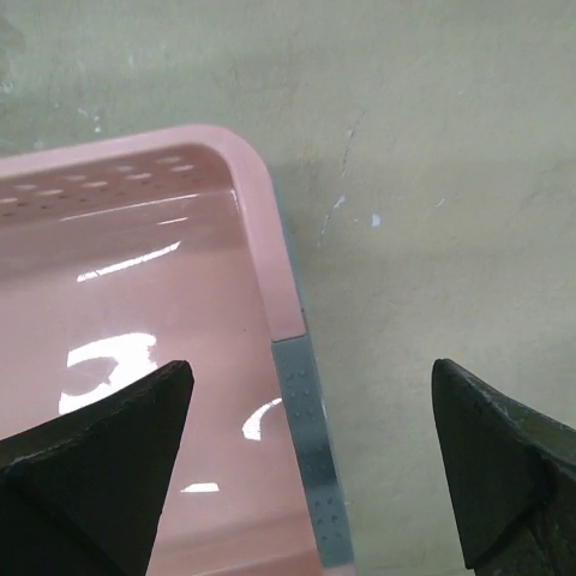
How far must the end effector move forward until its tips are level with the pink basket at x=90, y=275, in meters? 0.091m.
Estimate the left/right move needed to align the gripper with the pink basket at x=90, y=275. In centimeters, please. Left by 12.1cm.
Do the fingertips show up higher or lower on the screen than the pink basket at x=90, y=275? Lower.
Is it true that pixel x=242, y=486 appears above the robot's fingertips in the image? No.
